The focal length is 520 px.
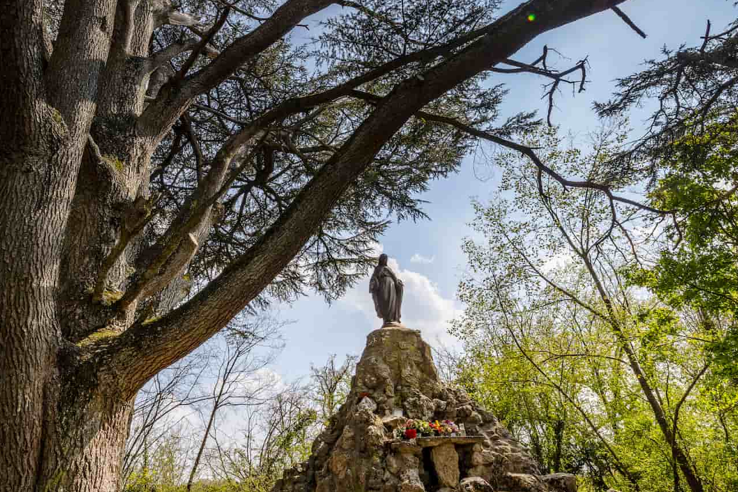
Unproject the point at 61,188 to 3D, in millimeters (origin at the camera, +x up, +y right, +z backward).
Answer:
(339, -1824, -2856)

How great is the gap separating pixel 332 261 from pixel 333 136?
5.78ft

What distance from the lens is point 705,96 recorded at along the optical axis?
513 centimetres

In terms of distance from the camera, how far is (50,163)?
283cm

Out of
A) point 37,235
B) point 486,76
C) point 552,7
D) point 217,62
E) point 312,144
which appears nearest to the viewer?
point 37,235

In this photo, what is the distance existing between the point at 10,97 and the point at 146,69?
1618 millimetres

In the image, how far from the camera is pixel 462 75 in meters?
3.33

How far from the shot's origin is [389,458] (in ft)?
27.3

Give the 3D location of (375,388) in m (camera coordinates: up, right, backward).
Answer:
(-2.64, 0.07, -9.68)

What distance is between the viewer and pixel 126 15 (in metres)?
4.25

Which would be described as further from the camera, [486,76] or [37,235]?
[486,76]

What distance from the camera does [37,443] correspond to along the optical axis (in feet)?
8.25

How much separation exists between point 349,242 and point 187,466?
9.95 m

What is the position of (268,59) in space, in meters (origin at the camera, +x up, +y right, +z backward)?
(2.20, -1.21, -5.92)

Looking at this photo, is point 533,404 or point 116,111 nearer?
point 116,111

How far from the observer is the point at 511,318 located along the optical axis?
16.4 metres

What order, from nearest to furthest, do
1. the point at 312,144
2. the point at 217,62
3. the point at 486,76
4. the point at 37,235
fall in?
the point at 37,235 < the point at 217,62 < the point at 486,76 < the point at 312,144

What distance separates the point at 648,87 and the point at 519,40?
7.04 ft

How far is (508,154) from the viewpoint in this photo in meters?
12.3

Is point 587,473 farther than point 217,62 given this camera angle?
Yes

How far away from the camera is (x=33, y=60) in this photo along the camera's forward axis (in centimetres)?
275

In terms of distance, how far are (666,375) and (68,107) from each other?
49.1 feet

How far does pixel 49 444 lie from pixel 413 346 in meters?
8.13
